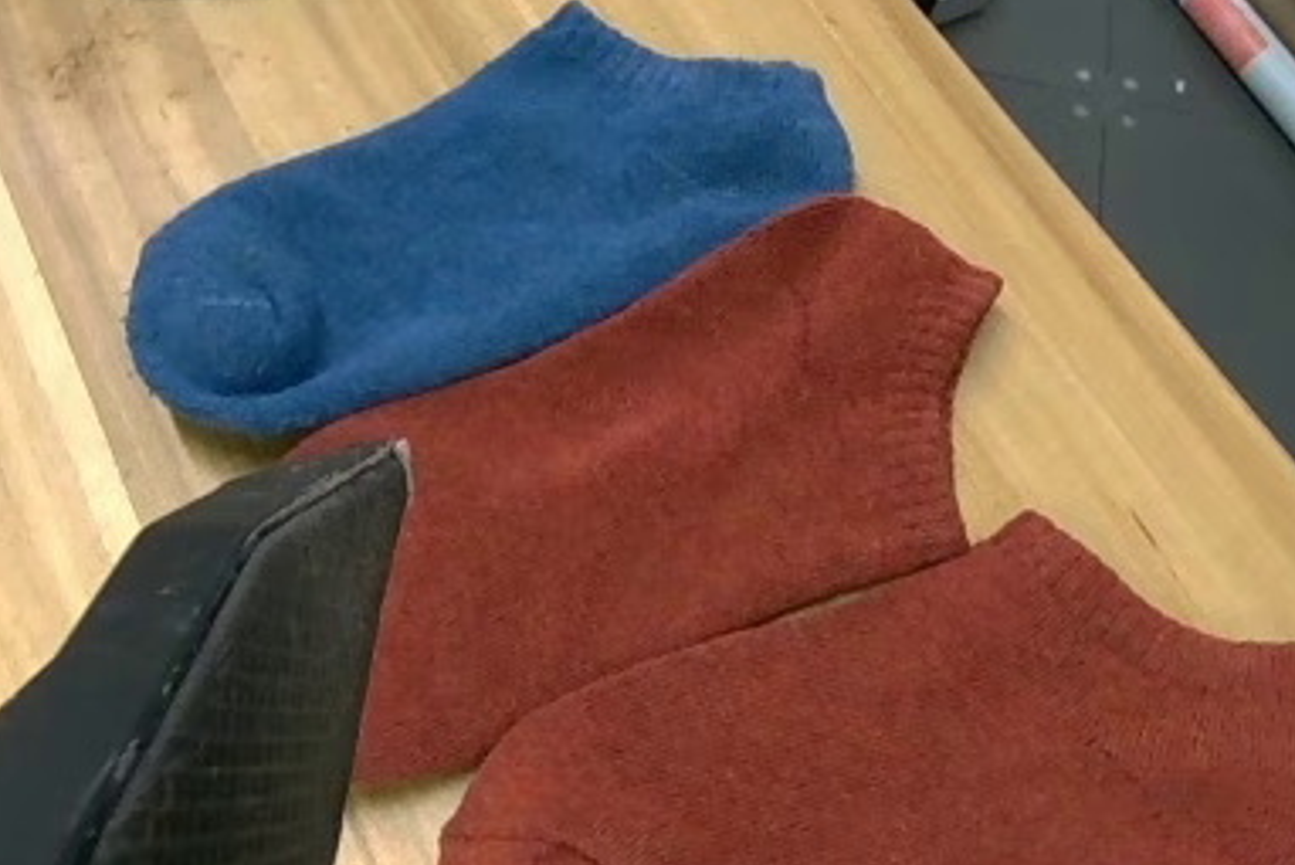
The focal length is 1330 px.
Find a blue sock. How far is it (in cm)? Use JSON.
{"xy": [432, 249], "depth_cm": 32.7}
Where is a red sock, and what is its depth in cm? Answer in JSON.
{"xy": [727, 459], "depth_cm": 30.4}
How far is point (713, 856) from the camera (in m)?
0.253
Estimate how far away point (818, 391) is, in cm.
31.7
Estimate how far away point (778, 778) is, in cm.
26.4
